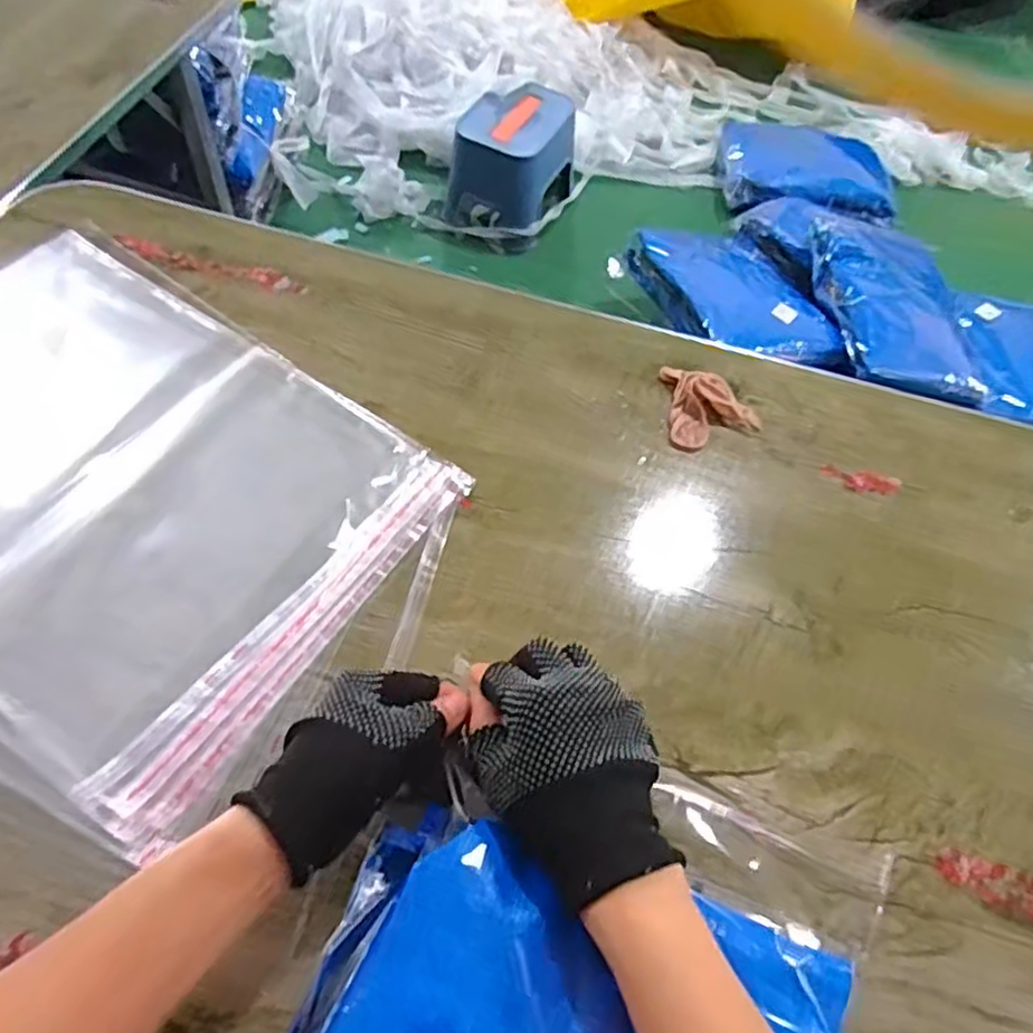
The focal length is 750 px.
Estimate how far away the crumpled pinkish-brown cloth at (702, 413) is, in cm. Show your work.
Endpoints: (666, 421), (760, 421)
Actual size ≈ 7.5 cm
Size in the image = 760 − 666 = 94 px
Depth = focal length × actual size ÷ size in the image = 750 × 7.5 ÷ 94 = 59.8 cm
